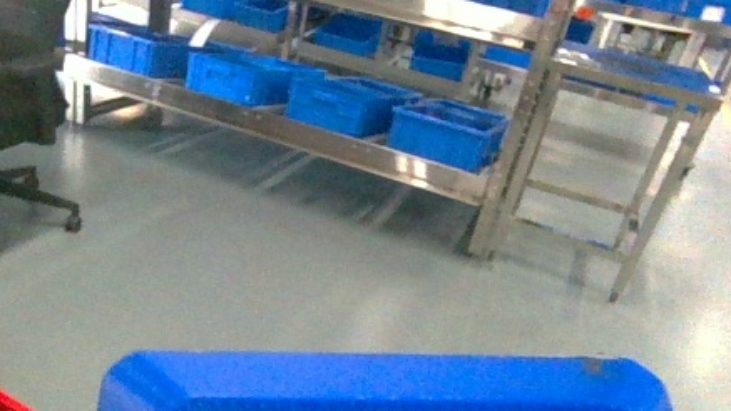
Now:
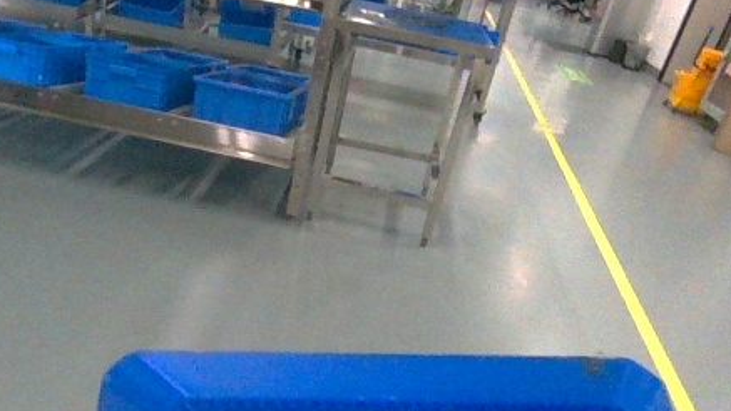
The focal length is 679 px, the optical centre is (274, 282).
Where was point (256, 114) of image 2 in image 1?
[452, 149]
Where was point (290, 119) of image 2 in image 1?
[484, 157]
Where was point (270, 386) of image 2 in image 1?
on the gripper
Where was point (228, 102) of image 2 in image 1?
[424, 135]
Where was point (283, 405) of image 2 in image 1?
on the gripper
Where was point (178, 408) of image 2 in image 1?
on the gripper
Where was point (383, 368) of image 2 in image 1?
on the gripper
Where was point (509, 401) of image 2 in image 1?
on the gripper
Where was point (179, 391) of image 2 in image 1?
on the gripper
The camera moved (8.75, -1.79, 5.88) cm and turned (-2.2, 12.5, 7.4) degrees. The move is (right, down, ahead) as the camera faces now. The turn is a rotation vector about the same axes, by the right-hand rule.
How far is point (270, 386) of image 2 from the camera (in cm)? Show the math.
Match in image 1: it moves with the camera, so can't triangulate
Estimated depth ~ 7.2 cm
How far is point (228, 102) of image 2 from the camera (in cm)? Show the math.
Match in image 1: (424, 135)
Lens distortion: small
Corrected for the turn = (424, 135) rotated by (2.2, -12.5, -7.4) degrees = (253, 102)
Parallax in x = 253 - 228 = 25 px
Pixels from centre = 253 - 274 = -21 px
Depth = (focal length * move right - pixels from centre * move ahead) / parallax = (679 * 8.75 - (-21) * 5.88) / 25 = (5941.25 - (-123.48)) / 25 = 6064.73 / 25 = 242.6 cm
